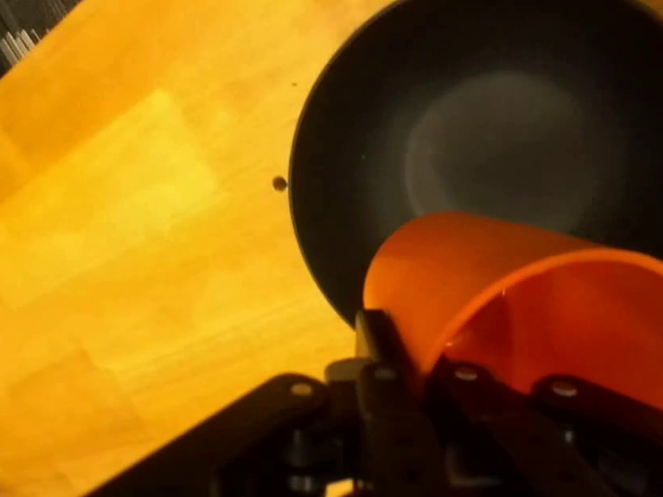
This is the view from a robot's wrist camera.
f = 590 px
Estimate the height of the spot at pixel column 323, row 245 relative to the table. It's 2.2 inches up.
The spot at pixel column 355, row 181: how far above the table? It's 1.1 inches up.
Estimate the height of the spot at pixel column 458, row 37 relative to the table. It's 0.8 inches up.
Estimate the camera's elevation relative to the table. It's 12.1 inches up.
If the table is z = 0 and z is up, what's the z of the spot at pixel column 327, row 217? Its height is 1.9 inches.
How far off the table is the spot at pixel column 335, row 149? Its height is 1.7 inches.
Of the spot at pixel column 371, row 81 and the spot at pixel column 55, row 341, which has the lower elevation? It's the spot at pixel column 55, row 341.
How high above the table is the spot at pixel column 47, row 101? Its height is 0.0 inches.
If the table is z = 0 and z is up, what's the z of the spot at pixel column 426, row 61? It's 0.7 inches up.
